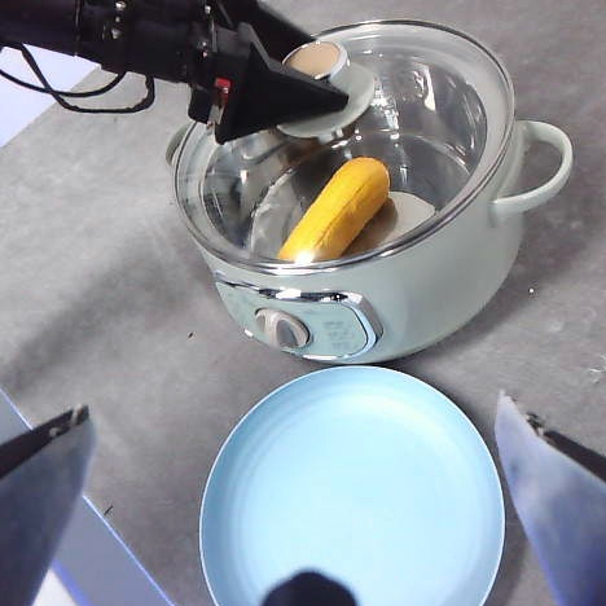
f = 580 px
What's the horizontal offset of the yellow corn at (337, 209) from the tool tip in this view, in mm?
Right 29 millimeters.

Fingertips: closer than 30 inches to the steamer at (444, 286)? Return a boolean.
True

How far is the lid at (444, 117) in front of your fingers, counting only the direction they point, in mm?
355 millimeters.

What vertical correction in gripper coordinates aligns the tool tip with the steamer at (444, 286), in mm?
Down 51 millimeters.

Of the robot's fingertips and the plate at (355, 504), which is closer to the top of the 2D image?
The robot's fingertips.

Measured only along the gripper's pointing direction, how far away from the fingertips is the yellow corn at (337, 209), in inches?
13 inches.

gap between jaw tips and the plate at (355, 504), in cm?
28 centimeters.

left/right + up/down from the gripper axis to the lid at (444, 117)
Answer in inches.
Right 4 inches, up 2 inches.

